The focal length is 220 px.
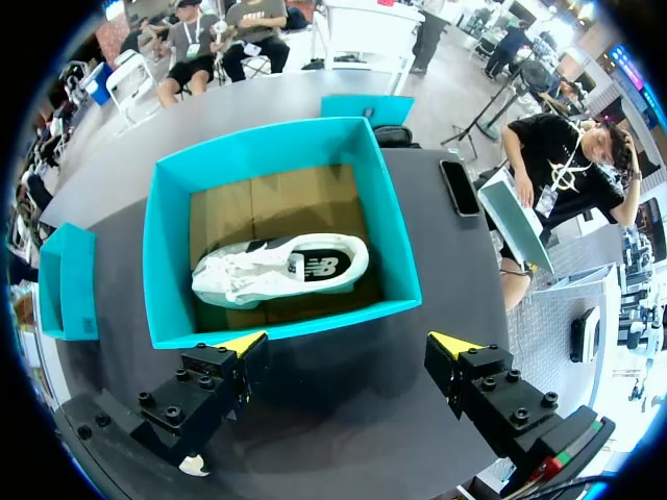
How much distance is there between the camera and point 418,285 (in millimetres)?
263

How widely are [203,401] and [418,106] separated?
2213 mm

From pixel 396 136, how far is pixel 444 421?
1.200 meters

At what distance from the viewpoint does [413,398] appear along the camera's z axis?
0.361 metres

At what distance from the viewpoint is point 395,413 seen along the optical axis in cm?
35.0

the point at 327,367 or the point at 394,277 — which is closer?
the point at 394,277

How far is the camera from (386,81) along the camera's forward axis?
665mm

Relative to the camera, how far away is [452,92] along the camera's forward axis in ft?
5.857

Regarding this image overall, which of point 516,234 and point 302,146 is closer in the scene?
point 302,146

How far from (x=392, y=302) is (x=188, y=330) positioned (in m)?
0.347

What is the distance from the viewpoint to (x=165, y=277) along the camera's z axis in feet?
0.840

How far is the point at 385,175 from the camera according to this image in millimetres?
287

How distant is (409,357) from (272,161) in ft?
1.488

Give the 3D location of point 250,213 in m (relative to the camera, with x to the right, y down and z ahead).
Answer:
(-0.187, -0.082, 0.384)

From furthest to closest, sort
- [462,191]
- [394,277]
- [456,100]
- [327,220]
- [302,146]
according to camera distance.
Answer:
[456,100]
[462,191]
[327,220]
[302,146]
[394,277]

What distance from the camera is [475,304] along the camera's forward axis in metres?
0.420

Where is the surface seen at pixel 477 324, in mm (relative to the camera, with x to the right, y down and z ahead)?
(288, 153, 412)

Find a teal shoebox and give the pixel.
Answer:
(281, 325)
